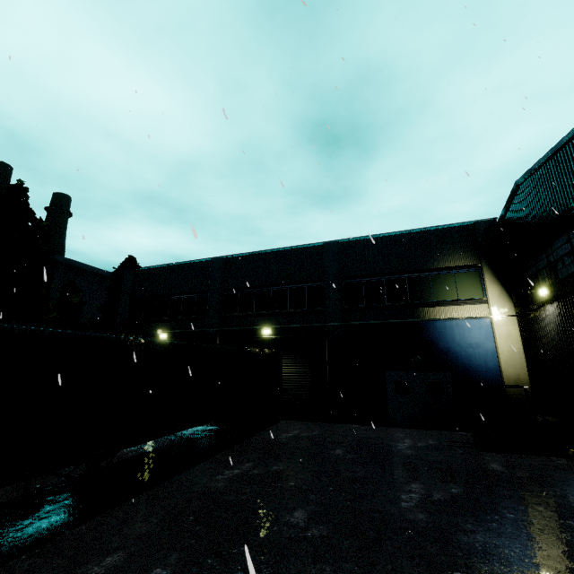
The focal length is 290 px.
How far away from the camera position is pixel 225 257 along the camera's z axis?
19984 millimetres

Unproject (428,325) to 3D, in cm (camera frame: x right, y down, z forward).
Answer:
(722, 195, 1467)

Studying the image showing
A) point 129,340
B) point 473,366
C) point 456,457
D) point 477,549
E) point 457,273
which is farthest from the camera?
point 457,273

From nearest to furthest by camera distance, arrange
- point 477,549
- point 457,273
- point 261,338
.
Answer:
point 477,549 → point 457,273 → point 261,338

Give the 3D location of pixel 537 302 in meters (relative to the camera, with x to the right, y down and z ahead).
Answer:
(10.32, 0.65, 11.82)

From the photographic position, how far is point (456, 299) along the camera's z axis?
1465 cm

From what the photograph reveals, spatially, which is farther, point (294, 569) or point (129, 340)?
point (129, 340)

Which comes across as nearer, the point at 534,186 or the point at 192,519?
the point at 192,519

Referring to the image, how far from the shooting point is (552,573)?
4.22m

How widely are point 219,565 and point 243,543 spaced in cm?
62

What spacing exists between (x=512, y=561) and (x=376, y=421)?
10.3 m

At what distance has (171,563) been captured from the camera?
443 centimetres

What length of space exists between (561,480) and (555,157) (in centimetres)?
996

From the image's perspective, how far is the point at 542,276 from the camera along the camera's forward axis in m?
11.6

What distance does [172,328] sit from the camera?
20.0 meters

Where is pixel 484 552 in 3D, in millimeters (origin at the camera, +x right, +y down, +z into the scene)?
(3225, 4336, 4680)

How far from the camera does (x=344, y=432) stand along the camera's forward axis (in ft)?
42.1

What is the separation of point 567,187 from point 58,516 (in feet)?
53.1

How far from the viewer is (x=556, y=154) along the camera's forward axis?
972 cm

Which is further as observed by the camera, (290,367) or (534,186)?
(290,367)

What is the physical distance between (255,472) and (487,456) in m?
7.74

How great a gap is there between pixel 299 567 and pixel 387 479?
4245mm

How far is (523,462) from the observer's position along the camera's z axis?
353 inches
